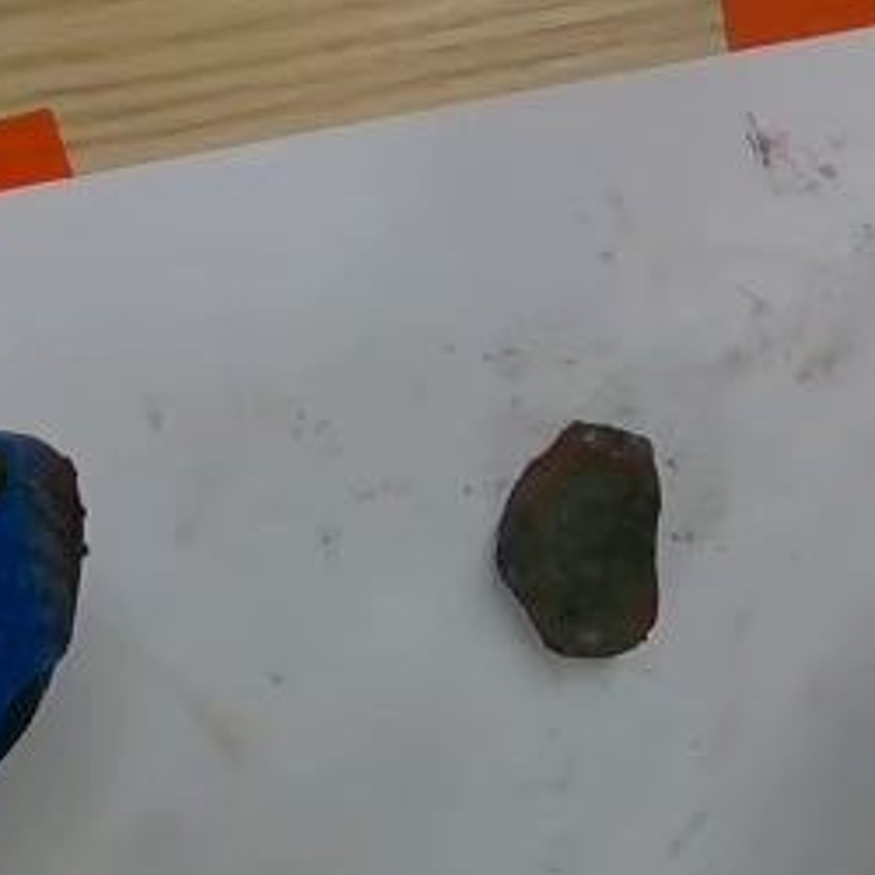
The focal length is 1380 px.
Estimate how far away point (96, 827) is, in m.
0.177
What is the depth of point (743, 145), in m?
0.174
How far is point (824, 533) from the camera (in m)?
0.183
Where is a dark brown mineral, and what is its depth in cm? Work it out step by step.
Location: (575, 537)
Opposite edges: (579, 425), (579, 656)
Apparent span = 656 - 425 = 231 px
Actual span ≈ 2.9 cm
Distance = focal length * actual span / apparent span = 1380 * 2.9 / 231 = 17.3 cm
